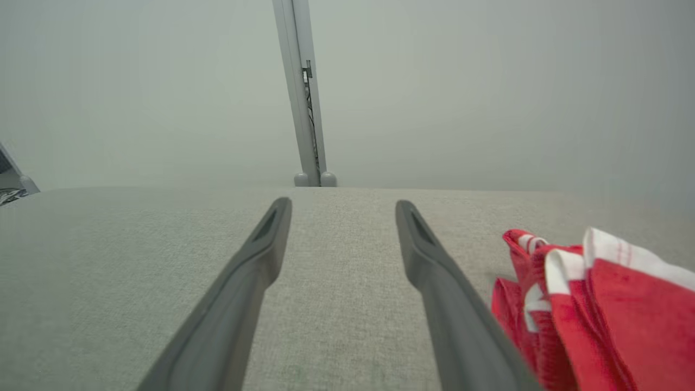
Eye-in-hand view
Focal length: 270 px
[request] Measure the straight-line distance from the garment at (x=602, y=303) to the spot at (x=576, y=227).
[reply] ~22 cm
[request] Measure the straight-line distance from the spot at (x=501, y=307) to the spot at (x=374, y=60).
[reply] ~49 cm
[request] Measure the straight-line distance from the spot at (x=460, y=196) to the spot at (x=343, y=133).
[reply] ~34 cm
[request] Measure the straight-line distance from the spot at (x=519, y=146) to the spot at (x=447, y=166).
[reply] ~15 cm
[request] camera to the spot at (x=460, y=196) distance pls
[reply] ~35 cm
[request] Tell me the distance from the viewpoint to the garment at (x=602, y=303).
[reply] ~10 cm
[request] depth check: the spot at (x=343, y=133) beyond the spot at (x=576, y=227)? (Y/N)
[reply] Y
